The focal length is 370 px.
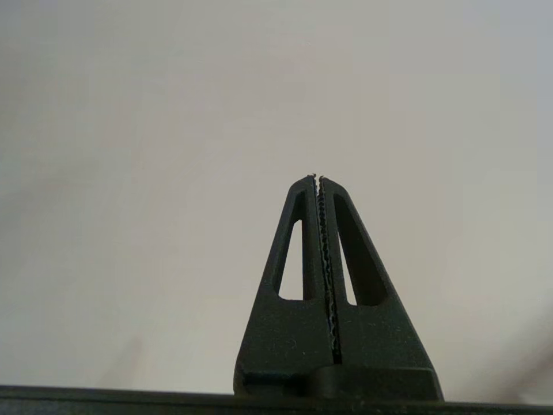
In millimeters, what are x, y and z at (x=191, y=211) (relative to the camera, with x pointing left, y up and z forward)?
(79, -3, 345)

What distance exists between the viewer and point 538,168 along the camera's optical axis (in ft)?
1.178

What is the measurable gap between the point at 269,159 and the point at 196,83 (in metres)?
0.086

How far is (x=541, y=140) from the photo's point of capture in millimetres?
338

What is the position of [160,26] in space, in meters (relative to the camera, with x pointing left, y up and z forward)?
(0.076, 0.118, 0.242)

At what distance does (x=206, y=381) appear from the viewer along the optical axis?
539 mm

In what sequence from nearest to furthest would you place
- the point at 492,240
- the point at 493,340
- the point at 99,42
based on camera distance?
the point at 99,42 < the point at 492,240 < the point at 493,340

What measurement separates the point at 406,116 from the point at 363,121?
3.7cm

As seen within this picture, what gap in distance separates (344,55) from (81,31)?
17.7cm

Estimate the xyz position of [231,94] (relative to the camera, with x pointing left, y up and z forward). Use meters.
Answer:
(0.034, 0.084, 0.278)

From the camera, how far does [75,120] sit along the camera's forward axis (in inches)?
10.84

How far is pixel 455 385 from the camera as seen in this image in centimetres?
66.3

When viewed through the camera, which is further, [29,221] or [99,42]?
[29,221]

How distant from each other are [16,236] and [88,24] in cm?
21.3

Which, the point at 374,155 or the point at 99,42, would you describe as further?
the point at 374,155

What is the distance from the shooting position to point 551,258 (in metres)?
0.450

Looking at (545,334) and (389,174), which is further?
(545,334)

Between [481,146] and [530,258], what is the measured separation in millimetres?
203

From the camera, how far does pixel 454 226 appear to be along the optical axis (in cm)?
39.6

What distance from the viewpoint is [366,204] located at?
0.364m

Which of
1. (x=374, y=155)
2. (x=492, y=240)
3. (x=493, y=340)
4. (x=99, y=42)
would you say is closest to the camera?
(x=99, y=42)

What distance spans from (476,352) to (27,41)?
68.1cm

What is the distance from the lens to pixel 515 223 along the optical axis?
0.405m
